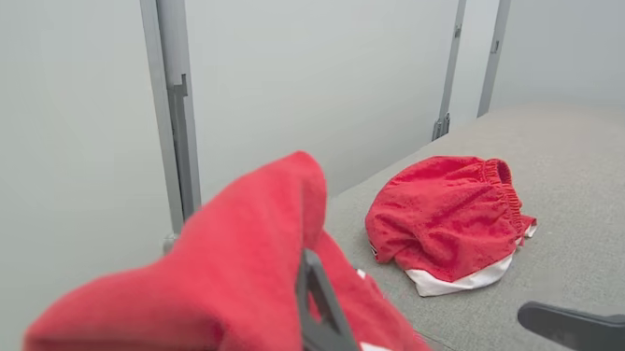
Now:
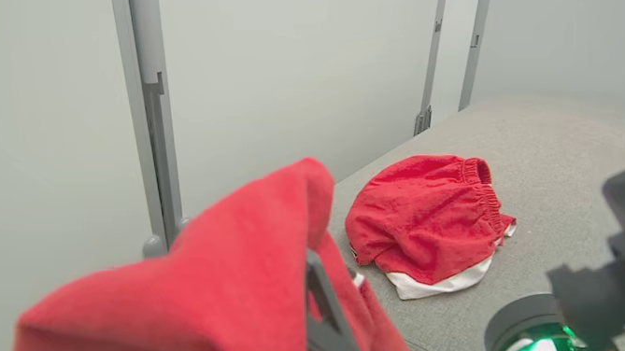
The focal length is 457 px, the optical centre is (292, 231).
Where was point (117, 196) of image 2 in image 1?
[140, 194]
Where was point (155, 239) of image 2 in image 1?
[174, 236]
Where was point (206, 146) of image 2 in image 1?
[227, 147]
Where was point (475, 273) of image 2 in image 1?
[495, 270]
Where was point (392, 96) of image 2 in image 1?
[411, 102]
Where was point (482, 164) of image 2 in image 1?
[502, 165]
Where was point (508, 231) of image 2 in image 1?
[529, 232]
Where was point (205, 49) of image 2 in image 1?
[228, 52]
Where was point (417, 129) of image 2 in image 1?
[435, 135]
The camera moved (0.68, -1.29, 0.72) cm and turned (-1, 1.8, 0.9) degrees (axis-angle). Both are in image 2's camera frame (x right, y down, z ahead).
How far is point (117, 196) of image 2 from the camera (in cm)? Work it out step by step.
Match in image 1: (140, 194)
Lens distortion: small
Corrected for the turn = (140, 194) rotated by (1, -1.8, -0.9) degrees = (123, 188)
Shift in y = 188 - 196 = -8 px, too small to triangulate
Depth ≈ 69.1 cm
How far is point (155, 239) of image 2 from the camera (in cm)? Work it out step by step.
Match in image 1: (174, 236)
Lens distortion: small
Corrected for the turn = (174, 236) rotated by (1, -1.8, -0.9) degrees = (159, 230)
Shift in y = 230 - 239 = -9 px, too small to triangulate
Depth ≈ 77.7 cm
